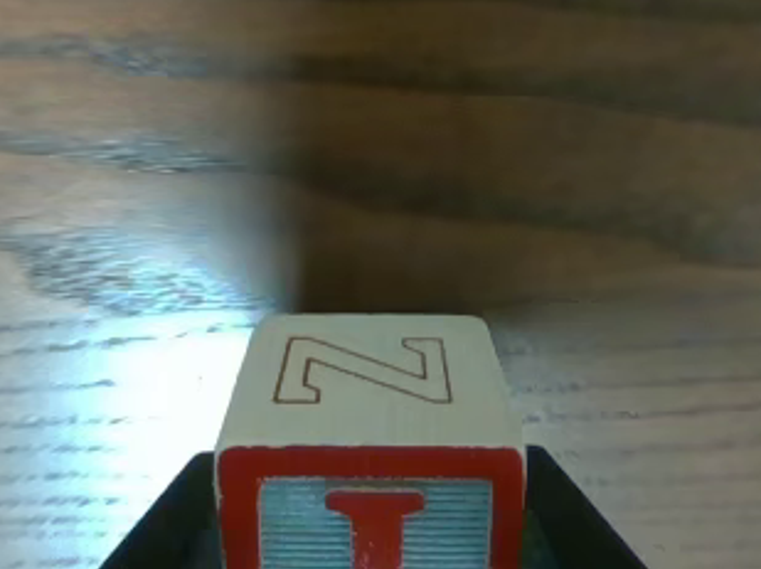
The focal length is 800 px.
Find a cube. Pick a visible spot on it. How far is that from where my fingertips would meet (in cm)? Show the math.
Where the fingertips would meet: at (355, 514), depth ≈ 9.5 cm
Cube: at (373, 434), depth ≈ 7.6 cm
Ahead = object depth - fingertip depth = 7.6 - 9.5 = -1.9 cm
Right of the fingertips ≈ 0.2 cm
Down from the fingertips ≈ -1.4 cm
Total distance = √(ahead² + right² + down²) = √((-1.9)² + 0.2² + (-1.4)²) = 2.4 cm
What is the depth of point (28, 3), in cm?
10.9
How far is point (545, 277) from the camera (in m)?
0.115
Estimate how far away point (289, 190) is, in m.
0.114
